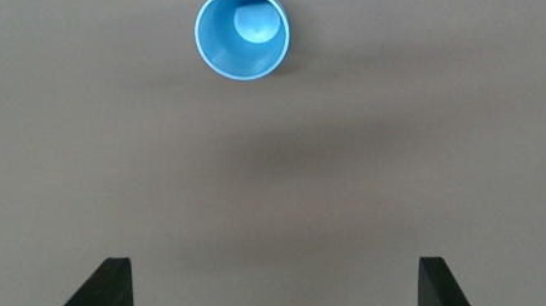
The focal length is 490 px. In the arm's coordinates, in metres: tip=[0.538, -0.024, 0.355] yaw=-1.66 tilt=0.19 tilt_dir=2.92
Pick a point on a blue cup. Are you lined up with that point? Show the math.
Blue cup: at (241, 25)
Where the gripper would land: (306, 50)
Gap right in the picture ~ -0.067 m
Gap up in the picture ~ 0.027 m
Picture right, in the arm's axes = (cos(yaw), sin(yaw)) = (cos(-1.66), sin(-1.66)) = (-0.089, -0.996)
Picture up, in the arm's axes = (-sin(yaw), cos(yaw)) = (0.996, -0.089)
Move = gap right * picture right + gap up * picture up = -0.067 * (-0.089, -0.996) + 0.027 * (0.996, -0.089) = (0.033, 0.064) m
New position = tip + move = (0.538, -0.024) + (0.033, 0.064) = (0.571, 0.040) m
Length of the move = sqrt(0.033**2 + 0.064**2) = 0.072 m
Lined up (within 0.02 m)? 0.072 >= 0.02, so no
